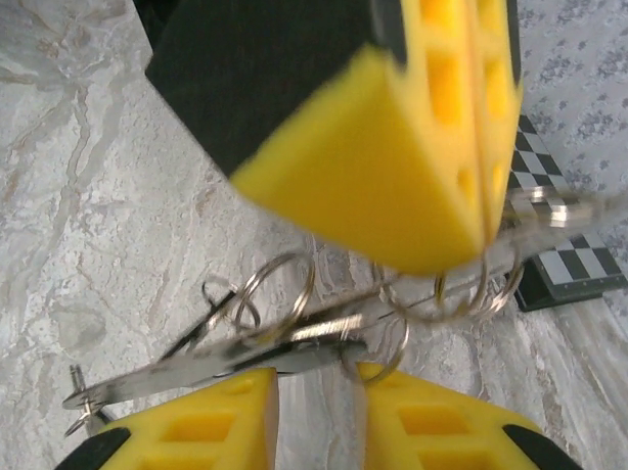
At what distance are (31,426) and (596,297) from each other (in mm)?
640

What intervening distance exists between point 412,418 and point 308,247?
308 mm

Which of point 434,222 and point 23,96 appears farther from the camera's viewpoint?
point 23,96

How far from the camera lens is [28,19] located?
367mm

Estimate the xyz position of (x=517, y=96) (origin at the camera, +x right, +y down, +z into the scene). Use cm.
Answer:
(3.9, -2.7, 7.6)

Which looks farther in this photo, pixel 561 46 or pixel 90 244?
pixel 561 46

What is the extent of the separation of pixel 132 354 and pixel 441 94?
27.6 centimetres

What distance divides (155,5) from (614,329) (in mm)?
648

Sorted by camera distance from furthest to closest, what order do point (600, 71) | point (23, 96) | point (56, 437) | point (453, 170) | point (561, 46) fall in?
point (561, 46)
point (600, 71)
point (23, 96)
point (56, 437)
point (453, 170)

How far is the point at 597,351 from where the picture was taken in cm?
49.3

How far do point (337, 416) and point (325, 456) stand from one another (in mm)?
30

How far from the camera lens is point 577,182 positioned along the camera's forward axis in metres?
0.62

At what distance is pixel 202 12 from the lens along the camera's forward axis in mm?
63

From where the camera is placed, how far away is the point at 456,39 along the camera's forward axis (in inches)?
2.29

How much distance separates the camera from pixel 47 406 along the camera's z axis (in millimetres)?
238

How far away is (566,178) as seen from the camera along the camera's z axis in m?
0.63

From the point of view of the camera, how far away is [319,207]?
6.3 cm

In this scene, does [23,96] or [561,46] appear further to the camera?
[561,46]

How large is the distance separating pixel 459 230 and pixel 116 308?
0.915 feet

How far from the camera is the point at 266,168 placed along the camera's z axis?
0.199 ft

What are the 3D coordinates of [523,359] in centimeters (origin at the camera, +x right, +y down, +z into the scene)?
(22.6, 13.5, 43.1)

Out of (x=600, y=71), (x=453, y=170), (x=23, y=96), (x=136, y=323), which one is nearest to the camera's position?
(x=453, y=170)

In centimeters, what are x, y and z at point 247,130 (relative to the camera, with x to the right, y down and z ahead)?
(-1.0, -1.6, 6.2)
